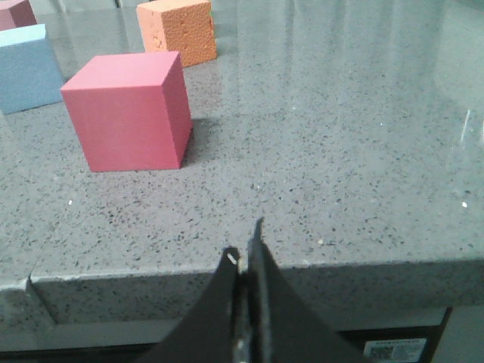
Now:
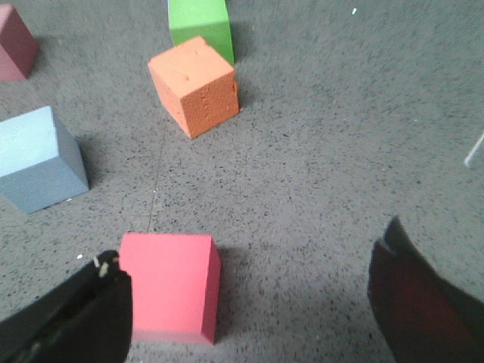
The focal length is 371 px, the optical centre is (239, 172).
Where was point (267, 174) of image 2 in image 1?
[241, 82]
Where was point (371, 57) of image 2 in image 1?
[333, 30]
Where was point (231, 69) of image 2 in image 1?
[208, 1]
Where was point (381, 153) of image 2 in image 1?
[347, 66]
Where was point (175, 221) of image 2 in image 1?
hidden
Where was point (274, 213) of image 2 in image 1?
[247, 99]
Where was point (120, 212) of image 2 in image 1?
hidden
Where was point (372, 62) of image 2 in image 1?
[334, 31]
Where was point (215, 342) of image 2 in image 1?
[181, 167]
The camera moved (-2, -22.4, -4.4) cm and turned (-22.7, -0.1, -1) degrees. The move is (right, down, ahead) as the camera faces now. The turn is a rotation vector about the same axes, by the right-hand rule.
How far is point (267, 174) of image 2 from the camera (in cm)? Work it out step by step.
Same point in image 1: (241, 82)
Lens distortion: small
With the camera's turn undone = (241, 82) rotated by (22.7, 0.1, 1) degrees = (246, -101)
Disparity in y = -101 − 174 = -275 px
Pixels from centre = -101 − 172 = -273 px
Depth = (focal length × move down − pixels from centre × move ahead) / disparity = (371 × (-22.4) − (-273) × (-4.4)) / (-275) = (-8310.4 − 1201.2) / (-275) = -9511.6 / (-275) = 34.6 cm
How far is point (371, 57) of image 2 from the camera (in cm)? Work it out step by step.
Same point in image 1: (333, 30)
Lens distortion: small
With the camera's turn undone = (333, 30) rotated by (22.7, 0.1, 1) degrees = (366, -180)
Disparity in y = -180 − 57 = -237 px
Pixels from centre = -180 − 172 = -352 px
Depth = (focal length × move down − pixels from centre × move ahead) / disparity = (371 × (-22.4) − (-352) × (-4.4)) / (-237) = (-8310.4 − 1548.8) / (-237) = -9859.2 / (-237) = 41.6 cm
